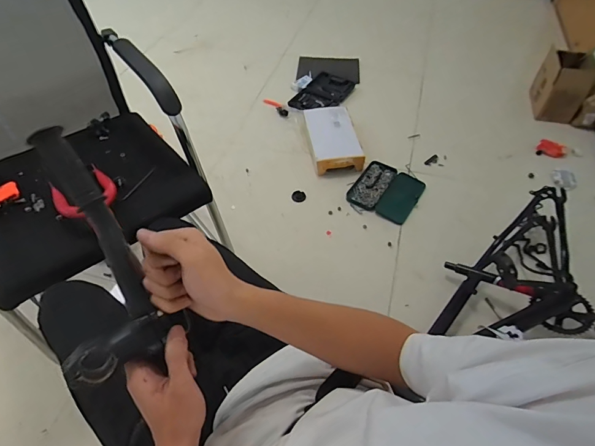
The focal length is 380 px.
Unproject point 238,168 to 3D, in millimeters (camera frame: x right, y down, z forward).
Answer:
(-247, -226, 1570)

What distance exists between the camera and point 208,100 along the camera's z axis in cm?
184.5

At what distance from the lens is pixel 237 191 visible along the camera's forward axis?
4.739ft

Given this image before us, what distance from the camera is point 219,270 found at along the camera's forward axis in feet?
1.201

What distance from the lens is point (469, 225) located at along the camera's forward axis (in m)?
1.489

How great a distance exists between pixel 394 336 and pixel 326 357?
82 mm

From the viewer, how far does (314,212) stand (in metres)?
1.429

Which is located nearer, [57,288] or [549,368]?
[549,368]

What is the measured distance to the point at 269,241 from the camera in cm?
139.3

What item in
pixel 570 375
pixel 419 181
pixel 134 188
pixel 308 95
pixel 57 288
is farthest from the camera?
pixel 308 95

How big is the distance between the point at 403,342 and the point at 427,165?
4.368 ft

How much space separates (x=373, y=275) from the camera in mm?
1253

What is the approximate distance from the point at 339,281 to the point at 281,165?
0.581m

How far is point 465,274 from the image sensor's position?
3.826 ft

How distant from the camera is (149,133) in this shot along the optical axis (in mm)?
1018

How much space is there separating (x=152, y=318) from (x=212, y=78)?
188.2 centimetres

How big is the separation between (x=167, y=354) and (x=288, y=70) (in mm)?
1901

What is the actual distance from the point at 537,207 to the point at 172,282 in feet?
4.648

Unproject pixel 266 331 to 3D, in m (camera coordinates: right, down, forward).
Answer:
(-0.034, 0.120, 0.416)

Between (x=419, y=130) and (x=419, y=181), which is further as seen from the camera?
(x=419, y=130)

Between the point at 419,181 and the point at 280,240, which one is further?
the point at 419,181

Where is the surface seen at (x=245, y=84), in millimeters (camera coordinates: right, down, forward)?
(-273, -719, 1958)

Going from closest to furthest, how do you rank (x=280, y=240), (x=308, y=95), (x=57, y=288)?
1. (x=57, y=288)
2. (x=280, y=240)
3. (x=308, y=95)
